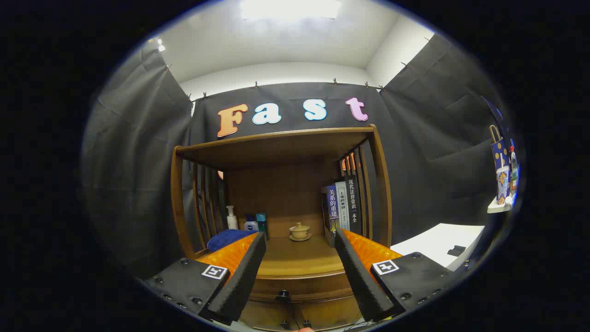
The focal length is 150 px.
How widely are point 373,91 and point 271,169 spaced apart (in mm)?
1746

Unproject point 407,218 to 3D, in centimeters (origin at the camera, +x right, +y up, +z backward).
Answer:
(98.6, -48.9, -105.3)

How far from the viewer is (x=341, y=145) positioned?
47.3 cm

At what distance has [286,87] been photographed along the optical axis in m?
1.35

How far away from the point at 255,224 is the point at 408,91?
1934 mm

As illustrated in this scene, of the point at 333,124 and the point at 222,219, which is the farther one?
the point at 333,124

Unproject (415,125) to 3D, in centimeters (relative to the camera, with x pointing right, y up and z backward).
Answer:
(112.7, 51.7, -107.6)

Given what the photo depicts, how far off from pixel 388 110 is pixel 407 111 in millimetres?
298

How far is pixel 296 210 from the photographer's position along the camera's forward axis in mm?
636

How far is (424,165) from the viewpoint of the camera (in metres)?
0.97

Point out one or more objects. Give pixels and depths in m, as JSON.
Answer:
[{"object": "saucer", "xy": [300, 239], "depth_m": 0.525}, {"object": "wooden cabinet", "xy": [281, 184], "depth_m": 0.659}, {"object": "countertop", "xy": [299, 260], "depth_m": 0.369}, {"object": "blue cloth", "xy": [228, 239], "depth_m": 0.430}]

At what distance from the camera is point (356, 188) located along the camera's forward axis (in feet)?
1.56

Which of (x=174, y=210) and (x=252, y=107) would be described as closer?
(x=174, y=210)

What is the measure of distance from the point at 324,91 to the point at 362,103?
43.4cm

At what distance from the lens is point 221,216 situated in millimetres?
541

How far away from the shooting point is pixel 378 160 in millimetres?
347

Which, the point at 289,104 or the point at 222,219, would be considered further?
the point at 289,104

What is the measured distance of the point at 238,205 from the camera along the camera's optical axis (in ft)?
2.07
